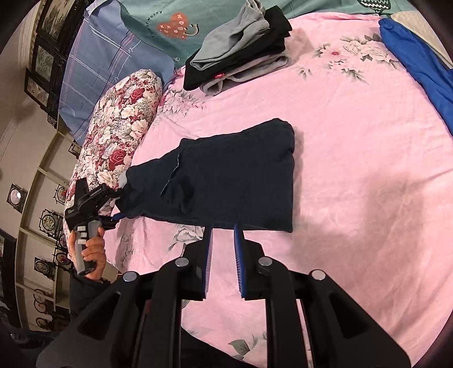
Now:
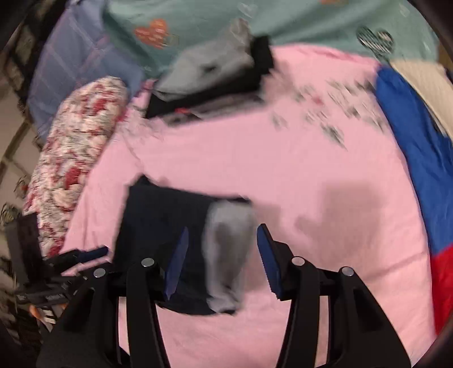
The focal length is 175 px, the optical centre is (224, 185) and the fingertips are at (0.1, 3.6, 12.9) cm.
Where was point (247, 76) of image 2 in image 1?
[269, 37]
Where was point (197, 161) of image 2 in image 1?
[239, 114]
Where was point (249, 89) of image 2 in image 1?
[274, 49]
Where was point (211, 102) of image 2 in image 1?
[243, 65]
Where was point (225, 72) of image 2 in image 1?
[251, 35]
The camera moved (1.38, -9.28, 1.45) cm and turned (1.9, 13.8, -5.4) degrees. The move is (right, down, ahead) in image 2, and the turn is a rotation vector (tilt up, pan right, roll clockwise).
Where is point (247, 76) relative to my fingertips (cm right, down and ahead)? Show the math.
Same point in image 1: (269, 37)
Lens distortion: too large to triangulate
Depth by eye ~ 25.6 cm
Right of the camera ~ 3.9 cm
Down from the camera ~ -18.6 cm
Offset = (right, down, depth) - fingertips = (3.9, -18.6, 25.6) - (0.1, 3.6, 12.9) = (3.8, -22.2, 12.7) cm
Would closing now pinch that exact spot? no
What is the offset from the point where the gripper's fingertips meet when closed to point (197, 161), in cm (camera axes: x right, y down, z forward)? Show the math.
Same point in image 1: (239, 114)
Lens distortion: too large to triangulate
Depth by eye ~ 33.6 cm
Right of the camera = (x - centre x) * depth / focal length = (197 - 224) * 33.6 / 175 = -5.2 cm
Down from the camera = (y - centre y) * depth / focal length = (161 - 185) * 33.6 / 175 = -4.6 cm
Offset = (right, down, depth) - fingertips = (-5.2, -4.6, 33.6) - (0.1, 3.6, 12.9) = (-5.3, -8.2, 20.7) cm
Would closing now pinch that exact spot? no
